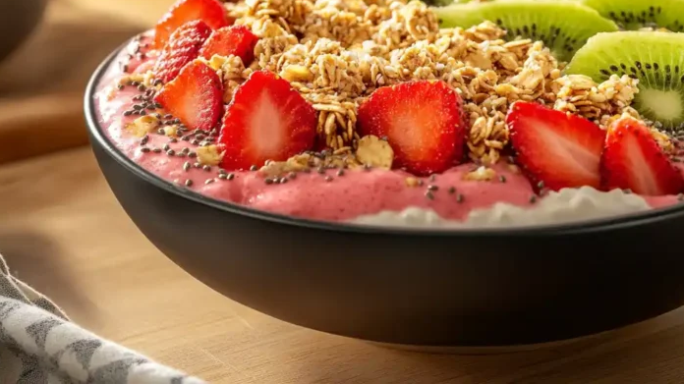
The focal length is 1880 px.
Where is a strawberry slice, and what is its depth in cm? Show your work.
Pixel: (417, 125)
Opposite edges: (367, 98), (463, 148)
Size in the image = sqrt((463 - 367)**2 + (148 - 98)**2) = 108 px
True size ~ 2.4 cm
Distance from the camera = focal length * true size / size in the image = 1880 * 2.4 / 108 = 41.8 cm
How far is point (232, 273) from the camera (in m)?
0.41
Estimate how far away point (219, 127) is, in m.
0.42
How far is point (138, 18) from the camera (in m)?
0.65
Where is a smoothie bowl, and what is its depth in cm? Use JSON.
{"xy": [459, 143], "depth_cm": 41.0}
